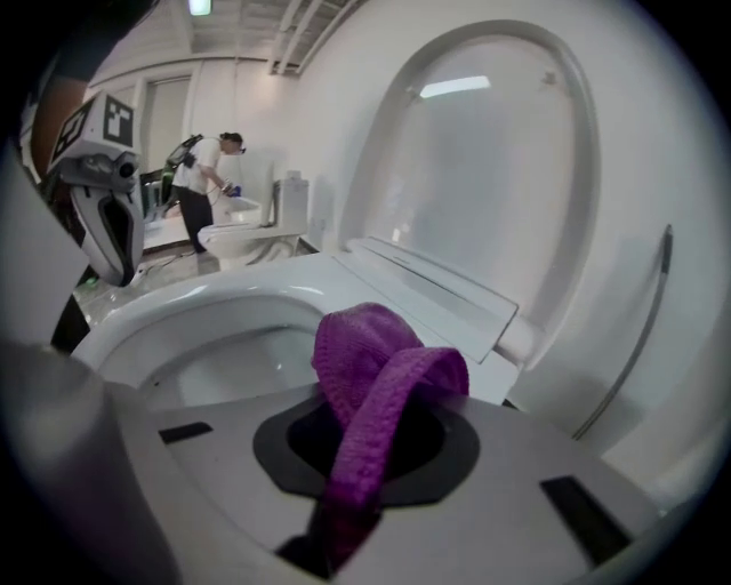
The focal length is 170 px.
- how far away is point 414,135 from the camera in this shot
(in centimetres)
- 26.1 centimetres
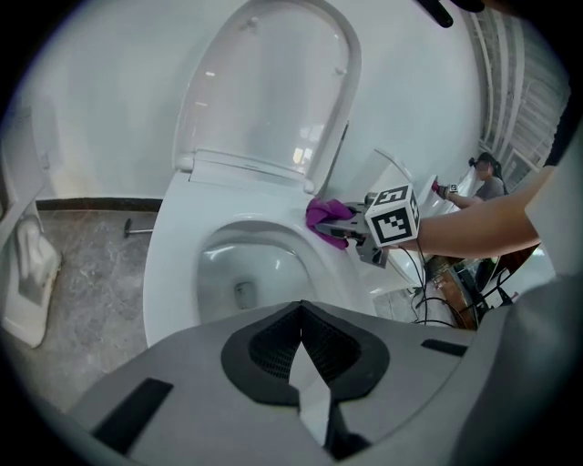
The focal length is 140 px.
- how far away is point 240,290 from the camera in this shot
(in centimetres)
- 44.1 centimetres
